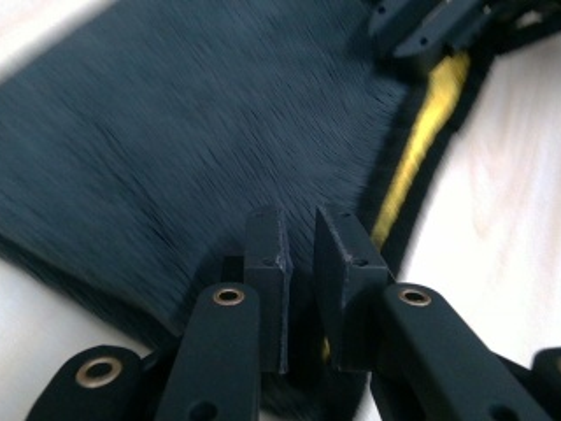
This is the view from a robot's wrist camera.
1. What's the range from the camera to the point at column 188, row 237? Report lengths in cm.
9.9cm.
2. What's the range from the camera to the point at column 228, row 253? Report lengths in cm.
10.2cm.
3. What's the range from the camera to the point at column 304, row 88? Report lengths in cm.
17.3cm.
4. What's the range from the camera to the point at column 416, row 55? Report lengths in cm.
16.8cm.
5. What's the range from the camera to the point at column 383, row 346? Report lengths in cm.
7.1cm.
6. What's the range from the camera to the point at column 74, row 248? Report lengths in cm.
10.0cm.
